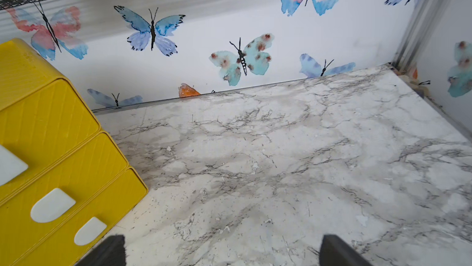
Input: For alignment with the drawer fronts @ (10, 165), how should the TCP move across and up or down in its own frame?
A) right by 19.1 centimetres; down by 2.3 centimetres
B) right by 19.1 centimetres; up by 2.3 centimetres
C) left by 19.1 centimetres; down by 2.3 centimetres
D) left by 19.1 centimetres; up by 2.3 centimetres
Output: C)
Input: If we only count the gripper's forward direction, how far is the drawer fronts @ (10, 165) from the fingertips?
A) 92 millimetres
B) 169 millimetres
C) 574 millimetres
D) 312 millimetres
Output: A)
